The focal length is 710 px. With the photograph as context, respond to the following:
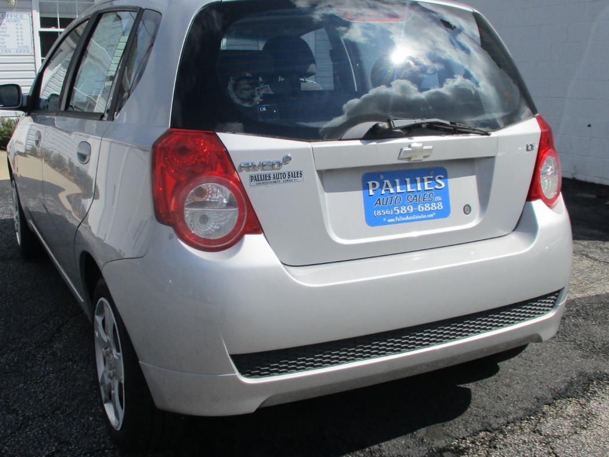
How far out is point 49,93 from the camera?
4006 millimetres

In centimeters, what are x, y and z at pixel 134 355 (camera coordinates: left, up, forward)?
(59, -44, 242)

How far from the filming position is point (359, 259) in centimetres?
237

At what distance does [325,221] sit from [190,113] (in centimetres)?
56

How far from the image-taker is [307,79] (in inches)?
94.5

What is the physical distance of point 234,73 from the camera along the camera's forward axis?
2.33m

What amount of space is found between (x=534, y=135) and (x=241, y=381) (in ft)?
4.82

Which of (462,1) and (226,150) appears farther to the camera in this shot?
(462,1)

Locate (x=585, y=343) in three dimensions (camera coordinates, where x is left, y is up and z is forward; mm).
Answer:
(-1476, -603, 3778)

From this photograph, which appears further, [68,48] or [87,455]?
[68,48]

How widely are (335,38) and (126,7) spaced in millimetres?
1006

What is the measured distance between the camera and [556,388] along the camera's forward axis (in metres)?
3.24

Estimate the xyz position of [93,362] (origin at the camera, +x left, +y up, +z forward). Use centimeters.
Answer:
(104, -66, 346)

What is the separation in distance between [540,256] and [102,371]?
1.75 m

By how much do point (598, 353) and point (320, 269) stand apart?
205 cm

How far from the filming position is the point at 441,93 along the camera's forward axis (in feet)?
8.61

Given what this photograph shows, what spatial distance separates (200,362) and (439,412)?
1253mm

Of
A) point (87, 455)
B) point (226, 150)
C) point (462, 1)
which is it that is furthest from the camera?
point (462, 1)

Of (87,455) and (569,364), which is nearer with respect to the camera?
(87,455)

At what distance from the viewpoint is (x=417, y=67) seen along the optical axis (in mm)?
2618

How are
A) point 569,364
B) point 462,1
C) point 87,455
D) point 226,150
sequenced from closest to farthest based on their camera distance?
point 226,150 < point 87,455 < point 569,364 < point 462,1

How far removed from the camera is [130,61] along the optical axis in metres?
2.65

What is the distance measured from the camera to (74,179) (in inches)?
118
